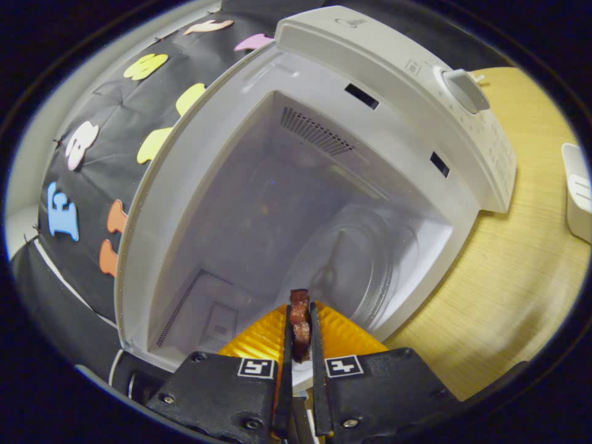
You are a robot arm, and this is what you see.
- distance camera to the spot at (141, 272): 3.4 inches.
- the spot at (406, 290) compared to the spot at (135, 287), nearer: The spot at (135, 287).
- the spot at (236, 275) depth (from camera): 15.1 inches.
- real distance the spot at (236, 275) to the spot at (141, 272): 12.3 inches.
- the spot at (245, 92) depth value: 3.1 inches.
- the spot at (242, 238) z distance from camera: 14.5 inches.
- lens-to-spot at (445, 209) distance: 5.0 inches.
